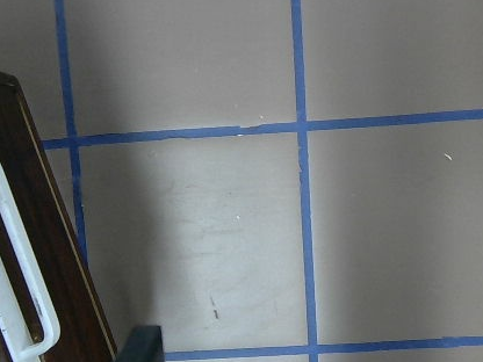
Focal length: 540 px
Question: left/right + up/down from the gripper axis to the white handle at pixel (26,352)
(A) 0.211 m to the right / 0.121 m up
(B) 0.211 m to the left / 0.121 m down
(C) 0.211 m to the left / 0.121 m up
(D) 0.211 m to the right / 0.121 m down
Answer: B

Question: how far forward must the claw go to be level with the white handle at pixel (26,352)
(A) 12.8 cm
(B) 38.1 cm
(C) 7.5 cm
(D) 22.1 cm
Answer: D

